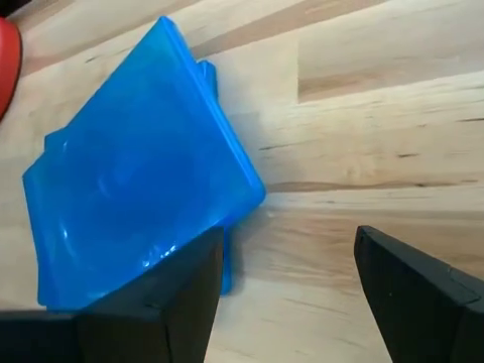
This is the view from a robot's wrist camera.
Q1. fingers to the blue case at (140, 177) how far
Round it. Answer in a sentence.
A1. Right now, the blue case at (140, 177) is 11 cm from the gripper tips.

